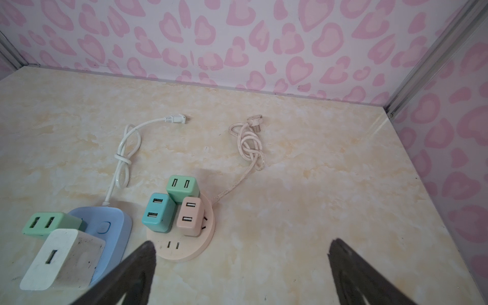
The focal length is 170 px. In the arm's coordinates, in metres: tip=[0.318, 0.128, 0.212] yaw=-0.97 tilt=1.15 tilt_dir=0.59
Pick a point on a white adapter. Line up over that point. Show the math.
White adapter: pixel (65, 259)
Where the gripper would land: (238, 283)
Error right in the image ≈ -0.191 m
Error up in the image ≈ 0.016 m
Image right, in the arm's axes = (cos(yaw), sin(yaw)) = (cos(-0.97), sin(-0.97)) = (0.565, -0.825)
Image up, in the arm's axes = (-sin(yaw), cos(yaw)) = (0.825, 0.565)
Move = error right · image right + error up · image up = -0.191 · (0.565, -0.825) + 0.016 · (0.825, 0.565) = (-0.095, 0.167) m
New position = tip + move = (0.318, 0.128) + (-0.095, 0.167) = (0.223, 0.295) m
Length of the move = √((-0.095)² + 0.167²) = 0.192 m
Lined up before moving (within 0.02 m)? 0.192 ≥ 0.02, so no
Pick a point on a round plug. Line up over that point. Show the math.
Round plug: pixel (254, 119)
Where the gripper would land: (238, 283)
Error right in the image ≈ 0.036 m
Error up in the image ≈ 0.279 m
Image right, in the arm's axes = (cos(yaw), sin(yaw)) = (cos(-0.97), sin(-0.97)) = (0.565, -0.825)
Image up, in the arm's axes = (-sin(yaw), cos(yaw)) = (0.825, 0.565)
Move = error right · image right + error up · image up = 0.036 · (0.565, -0.825) + 0.279 · (0.825, 0.565) = (0.251, 0.128) m
New position = tip + move = (0.318, 0.128) + (0.251, 0.128) = (0.569, 0.256) m
Length of the move = √(0.251² + 0.128²) = 0.282 m
Lined up before moving (within 0.02 m)? 0.282 ≥ 0.02, so no
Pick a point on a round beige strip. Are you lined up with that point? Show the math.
Round beige strip: pixel (182, 251)
Where the gripper would land: (238, 283)
Error right in the image ≈ -0.079 m
Error up in the image ≈ 0.033 m
Image right, in the arm's axes = (cos(yaw), sin(yaw)) = (cos(-0.97), sin(-0.97)) = (0.565, -0.825)
Image up, in the arm's axes = (-sin(yaw), cos(yaw)) = (0.825, 0.565)
Move = error right · image right + error up · image up = -0.079 · (0.565, -0.825) + 0.033 · (0.825, 0.565) = (-0.017, 0.084) m
New position = tip + move = (0.318, 0.128) + (-0.017, 0.084) = (0.301, 0.212) m
Length of the move = √((-0.017)² + 0.084²) = 0.086 m
Lined up (within 0.02 m)? 0.086 ≥ 0.02, so no
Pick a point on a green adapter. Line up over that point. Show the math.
Green adapter: pixel (50, 223)
Where the gripper would land: (238, 283)
Error right in the image ≈ -0.240 m
Error up in the image ≈ 0.055 m
Image right, in the arm's axes = (cos(yaw), sin(yaw)) = (cos(-0.97), sin(-0.97)) = (0.565, -0.825)
Image up, in the arm's axes = (-sin(yaw), cos(yaw)) = (0.825, 0.565)
Move = error right · image right + error up · image up = -0.240 · (0.565, -0.825) + 0.055 · (0.825, 0.565) = (-0.090, 0.229) m
New position = tip + move = (0.318, 0.128) + (-0.090, 0.229) = (0.228, 0.357) m
Length of the move = √((-0.090)² + 0.229²) = 0.246 m
Lined up before moving (within 0.02 m)? 0.246 ≥ 0.02, so no
